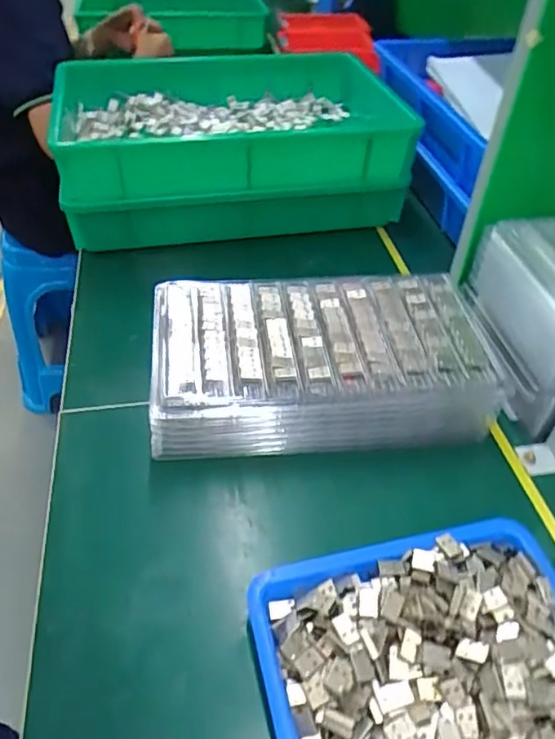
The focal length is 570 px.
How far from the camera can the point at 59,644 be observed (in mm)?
380

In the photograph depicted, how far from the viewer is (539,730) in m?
0.333

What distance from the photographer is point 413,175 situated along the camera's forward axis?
28.63 inches

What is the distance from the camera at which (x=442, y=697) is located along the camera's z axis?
35.1cm

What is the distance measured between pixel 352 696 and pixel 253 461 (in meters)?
0.207

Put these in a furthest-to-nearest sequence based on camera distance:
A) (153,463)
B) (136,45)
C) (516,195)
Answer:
(136,45)
(516,195)
(153,463)

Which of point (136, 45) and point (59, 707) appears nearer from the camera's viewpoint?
point (59, 707)

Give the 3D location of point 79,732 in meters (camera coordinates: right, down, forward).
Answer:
(-0.120, 0.221, 0.347)

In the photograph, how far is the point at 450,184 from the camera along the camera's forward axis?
2.399 feet

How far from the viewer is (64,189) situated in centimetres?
66.2

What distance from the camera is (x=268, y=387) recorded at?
0.482 metres

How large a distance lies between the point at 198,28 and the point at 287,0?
0.628 metres

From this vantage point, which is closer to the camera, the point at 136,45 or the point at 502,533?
the point at 502,533

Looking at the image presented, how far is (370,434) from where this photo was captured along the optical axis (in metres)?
0.502

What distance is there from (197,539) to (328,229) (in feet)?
1.574

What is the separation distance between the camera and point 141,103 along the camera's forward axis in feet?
2.774

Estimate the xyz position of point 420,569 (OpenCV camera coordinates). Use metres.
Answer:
(0.100, 0.140, 0.400)

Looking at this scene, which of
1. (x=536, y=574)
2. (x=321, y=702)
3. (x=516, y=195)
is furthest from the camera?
(x=516, y=195)

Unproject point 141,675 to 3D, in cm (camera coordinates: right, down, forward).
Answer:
(-9.0, 20.2, 37.7)

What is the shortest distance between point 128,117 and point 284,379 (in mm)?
586

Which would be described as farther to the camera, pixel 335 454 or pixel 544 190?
pixel 544 190

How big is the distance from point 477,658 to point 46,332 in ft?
5.523

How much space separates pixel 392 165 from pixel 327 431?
15.17 inches
